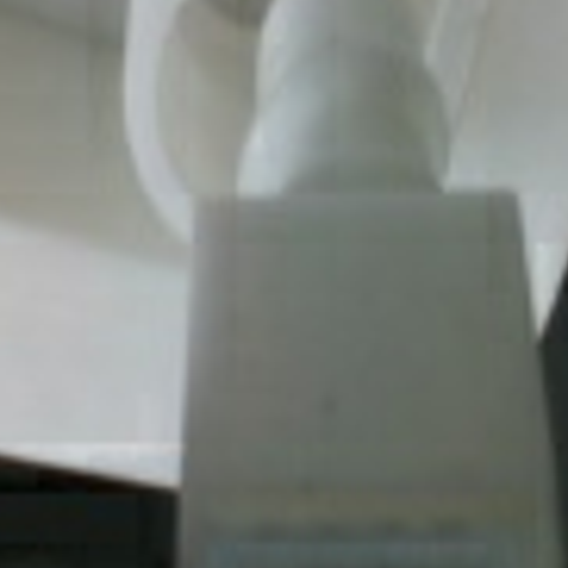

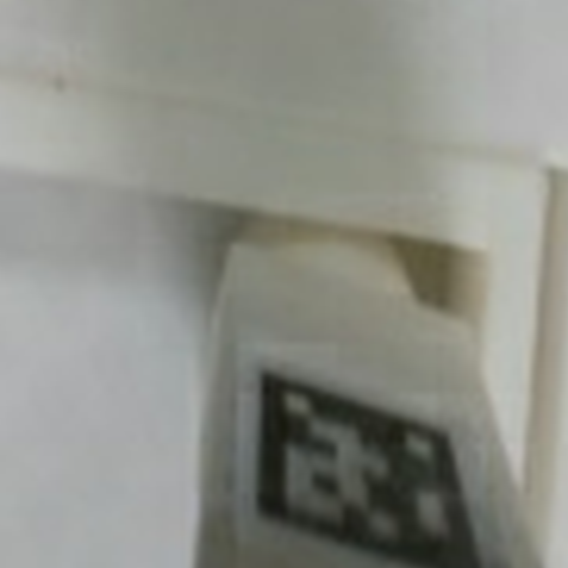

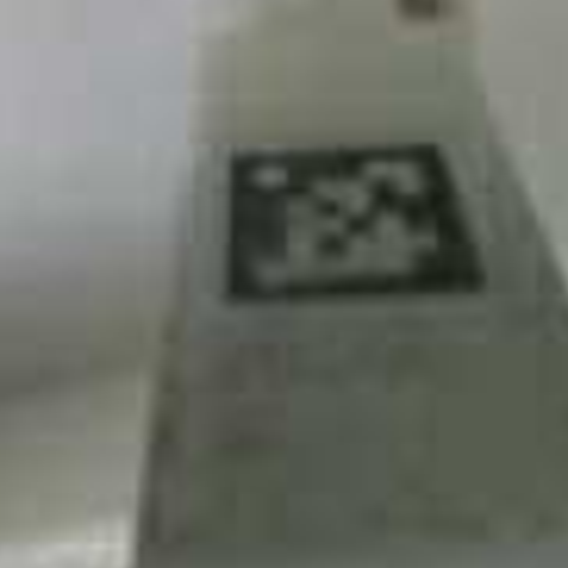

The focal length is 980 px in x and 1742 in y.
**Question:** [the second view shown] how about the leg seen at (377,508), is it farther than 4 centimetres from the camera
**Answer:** Yes

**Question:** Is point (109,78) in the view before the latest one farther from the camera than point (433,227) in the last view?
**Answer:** Yes

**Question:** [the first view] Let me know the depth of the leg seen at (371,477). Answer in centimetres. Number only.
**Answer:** 7.3

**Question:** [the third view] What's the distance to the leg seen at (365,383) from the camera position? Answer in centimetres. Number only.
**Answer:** 7.2

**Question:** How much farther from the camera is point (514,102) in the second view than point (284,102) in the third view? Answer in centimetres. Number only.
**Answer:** 2.1

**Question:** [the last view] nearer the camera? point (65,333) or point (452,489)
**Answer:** point (452,489)

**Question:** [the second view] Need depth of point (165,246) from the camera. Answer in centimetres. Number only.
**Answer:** 14.9

